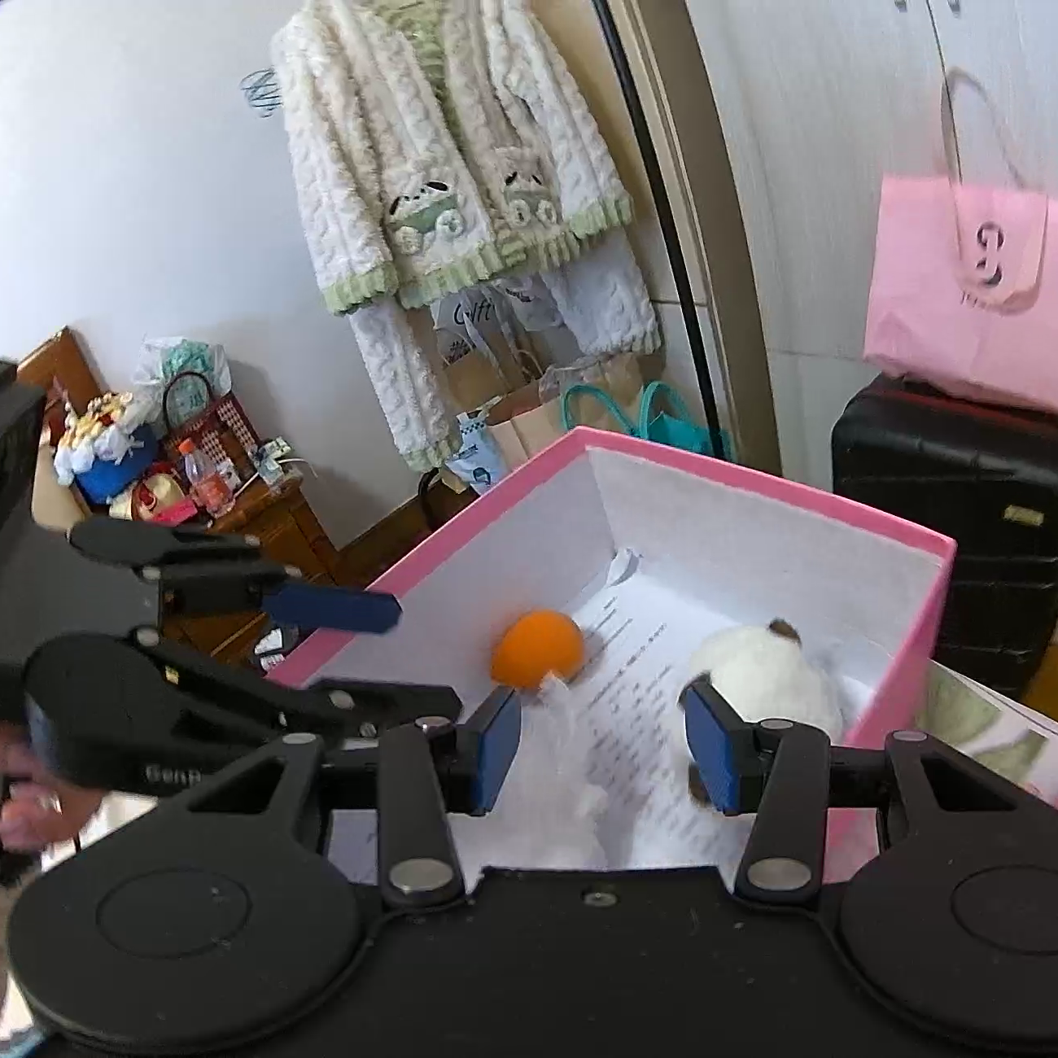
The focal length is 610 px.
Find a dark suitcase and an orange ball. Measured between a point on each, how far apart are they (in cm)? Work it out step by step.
Dark suitcase: at (1007, 483), depth ≈ 58.1 cm
Orange ball: at (542, 644), depth ≈ 31.3 cm
Gap across the image ≈ 52.0 cm
Depth gap = 58.1 − 31.3 = 26.8 cm
Straight-line distance = √(gap across the image² + depth gap²) = √(52.0² + 26.8²) = 58.5 cm
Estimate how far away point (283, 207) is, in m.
1.13
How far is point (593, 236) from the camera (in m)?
0.99
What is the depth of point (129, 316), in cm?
100.1
